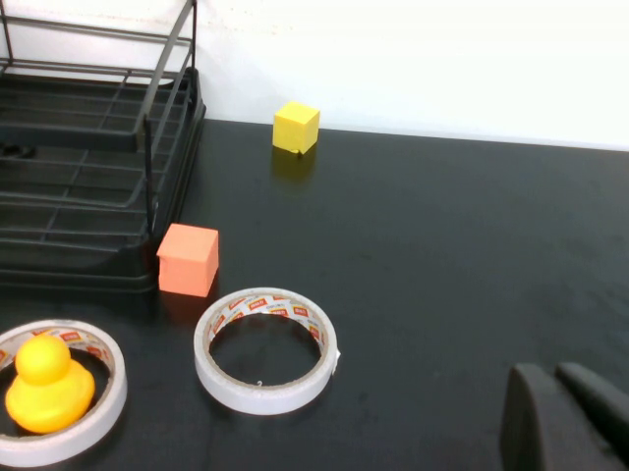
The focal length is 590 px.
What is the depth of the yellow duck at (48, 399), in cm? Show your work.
Real size: about 5.1 cm
Opposite edges: (40, 432), (63, 341)
Size in the image = sqrt((63 - 40)^2 + (432 - 341)^2) = 94 px
Depth = focal length * real size / size in the image = 590 * 5.1 / 94 = 32.0 cm
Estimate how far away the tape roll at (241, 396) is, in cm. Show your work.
Real size: about 8.9 cm
Opposite edges: (196, 359), (336, 343)
Size in the image = sqrt((336 - 196)^2 + (359 - 343)^2) = 141 px
Depth = focal length * real size / size in the image = 590 * 8.9 / 141 = 37.2 cm
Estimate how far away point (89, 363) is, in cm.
38.2
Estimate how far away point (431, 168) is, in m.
0.597
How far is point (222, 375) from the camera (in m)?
0.361
